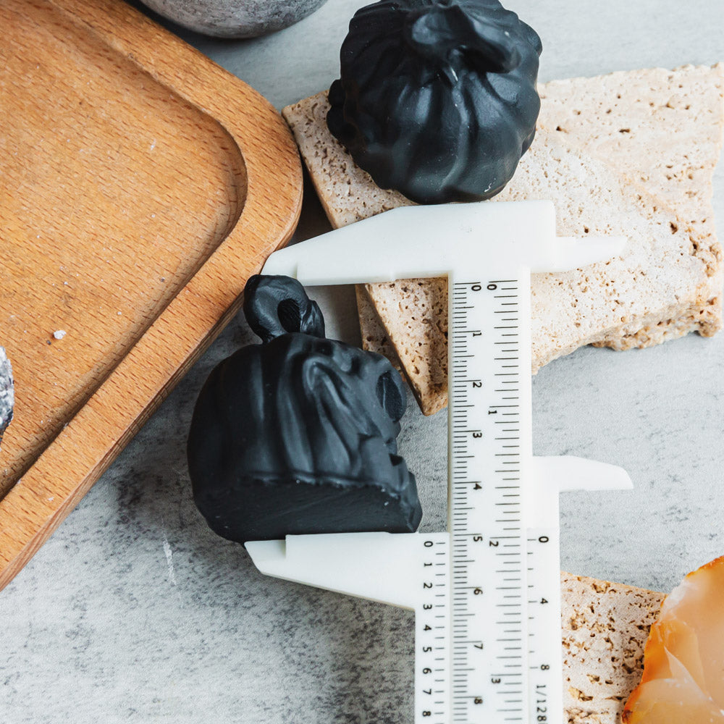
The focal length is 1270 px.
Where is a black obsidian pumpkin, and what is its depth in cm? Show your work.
Position in the image: (298, 430)
Edge pixels: (253, 278), (329, 532)
Size in the image = √((329 − 253)² + (532 − 278)²) = 265 px
Actual size ≈ 5.2 cm
Distance from the camera = focal length × actual size ÷ size in the image = 1270 × 5.2 ÷ 265 = 24.9 cm
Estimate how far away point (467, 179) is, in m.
0.267
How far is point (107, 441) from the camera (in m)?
0.266
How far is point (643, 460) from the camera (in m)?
0.286
